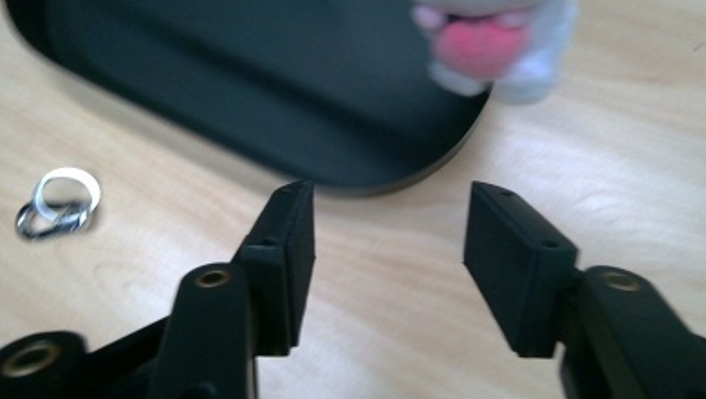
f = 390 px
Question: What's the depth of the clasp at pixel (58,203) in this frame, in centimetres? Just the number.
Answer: 23.4

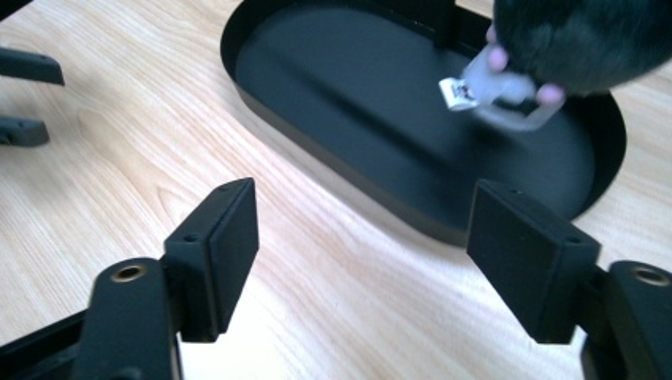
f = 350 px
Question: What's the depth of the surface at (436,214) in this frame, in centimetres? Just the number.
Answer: 22.1

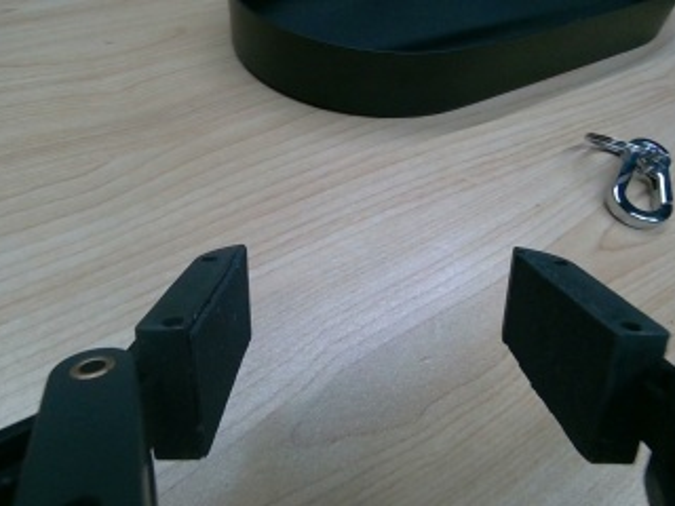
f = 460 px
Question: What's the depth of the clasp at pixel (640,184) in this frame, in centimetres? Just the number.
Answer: 19.1

